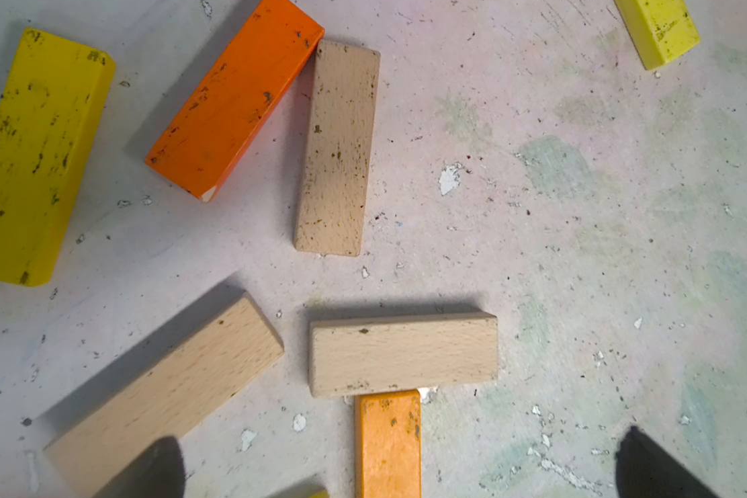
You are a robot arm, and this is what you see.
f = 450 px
Operator: Could you tell me how long the orange block at [214, 128] is in the real world?
Robot: 86 mm
